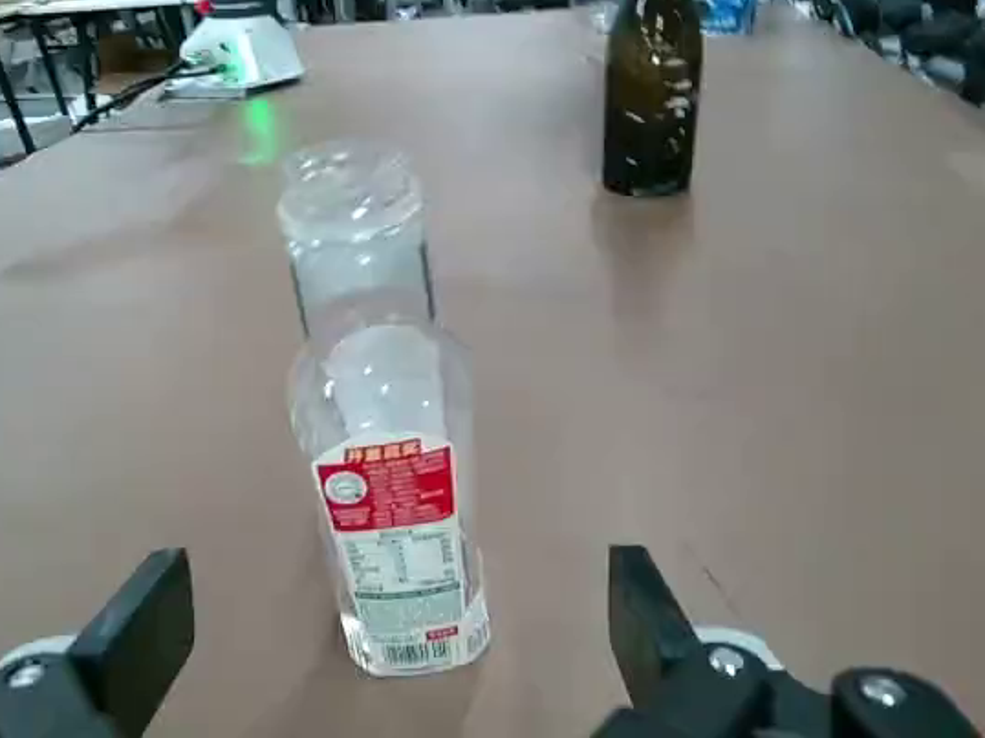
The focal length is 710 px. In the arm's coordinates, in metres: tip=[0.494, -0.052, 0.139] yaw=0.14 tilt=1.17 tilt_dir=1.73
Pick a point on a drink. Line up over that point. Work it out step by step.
Drink: at (385, 427)
Going straight down, the gripper lands: below the image
Offset right in the image ≈ -0.011 m
Offset up in the image ≈ 0.060 m
Image right, in the arm's axes = (cos(yaw), sin(yaw)) = (cos(0.14), sin(0.14)) = (0.990, 0.140)
Image up, in the arm's axes = (-sin(yaw), cos(yaw)) = (-0.140, 0.990)
Move = offset right * image right + offset up * image up = -0.011 * (0.990, 0.140) + 0.060 * (-0.140, 0.990) = (-0.019, 0.058) m
Target = tip + move = (0.494, -0.052) + (-0.019, 0.058) = (0.475, 0.006) m
Length of the move = sqrt((-0.019)^2 + 0.058^2) = 0.061 m
Lined up already (within 0.02 m)? 0.061 >= 0.02, so no
